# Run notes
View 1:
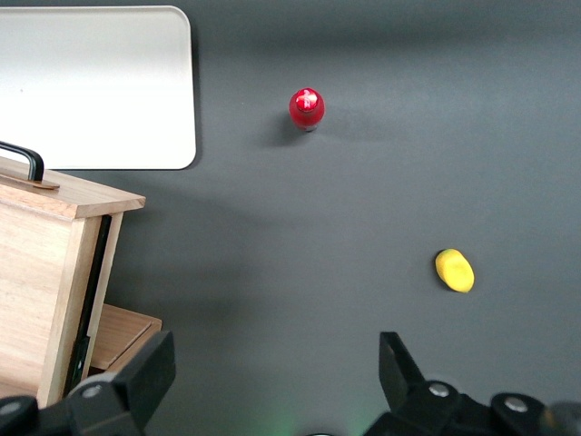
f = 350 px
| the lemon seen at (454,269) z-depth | 61.4 centimeters |
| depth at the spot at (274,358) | 68.8 centimeters |
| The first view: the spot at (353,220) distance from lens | 64.1 centimeters |
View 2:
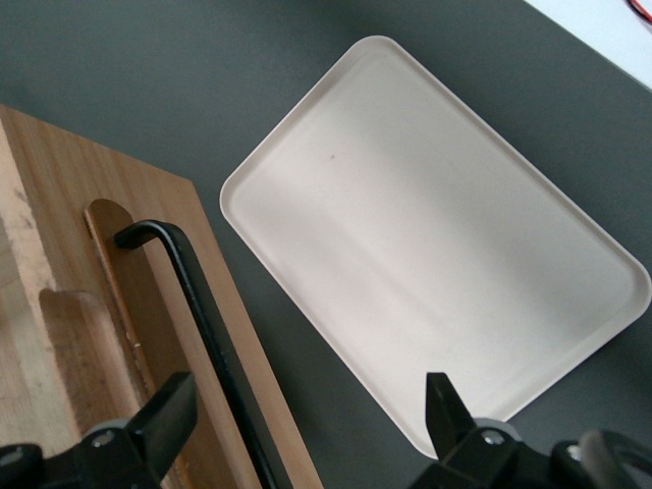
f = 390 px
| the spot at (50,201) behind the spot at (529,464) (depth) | 7.0 centimeters |
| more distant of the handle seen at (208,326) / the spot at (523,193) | the spot at (523,193) |
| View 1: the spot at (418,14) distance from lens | 58.5 centimeters |
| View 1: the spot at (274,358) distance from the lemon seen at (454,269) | 37.8 centimeters |
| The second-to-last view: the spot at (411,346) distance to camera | 68.0 centimeters |
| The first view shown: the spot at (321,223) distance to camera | 64.4 centimeters |
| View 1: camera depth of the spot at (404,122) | 61.3 centimeters |
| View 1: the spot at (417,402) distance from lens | 9.0 centimeters |
